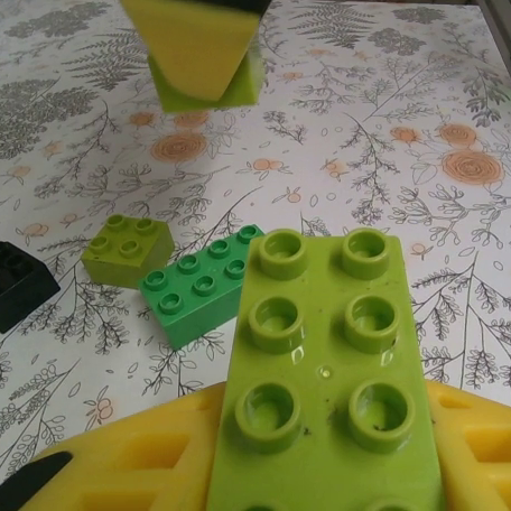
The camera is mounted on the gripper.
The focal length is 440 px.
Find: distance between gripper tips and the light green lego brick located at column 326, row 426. roughly 0.032 metres
